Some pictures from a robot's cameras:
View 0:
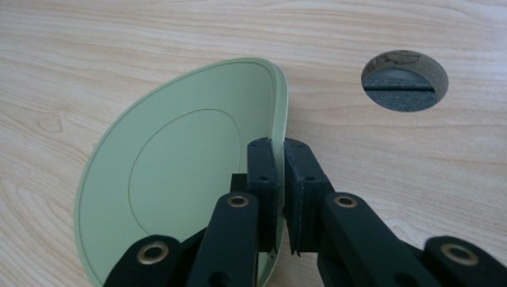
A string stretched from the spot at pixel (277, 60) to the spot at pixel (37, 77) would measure 9.1 in.
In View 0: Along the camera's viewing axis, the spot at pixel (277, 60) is 7.6 in out.
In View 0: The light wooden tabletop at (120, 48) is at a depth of 9.5 in.
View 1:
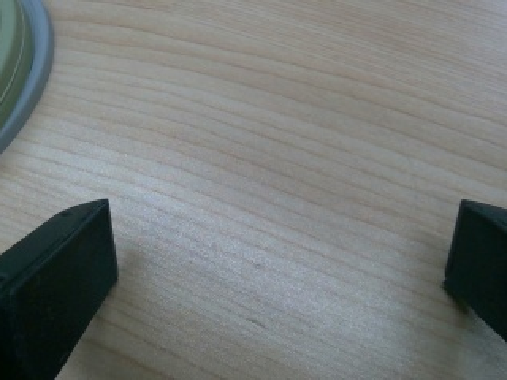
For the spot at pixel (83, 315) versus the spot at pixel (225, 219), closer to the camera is the spot at pixel (83, 315).
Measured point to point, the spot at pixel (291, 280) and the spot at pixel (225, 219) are 1.0 in apart.
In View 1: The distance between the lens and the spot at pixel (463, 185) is 4.4 in.
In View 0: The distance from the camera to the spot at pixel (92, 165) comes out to 6.8 in.
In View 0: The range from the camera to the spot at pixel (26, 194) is 7.3 in.
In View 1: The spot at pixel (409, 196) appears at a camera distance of 4.3 in.
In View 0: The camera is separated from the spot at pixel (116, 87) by 8.6 in.
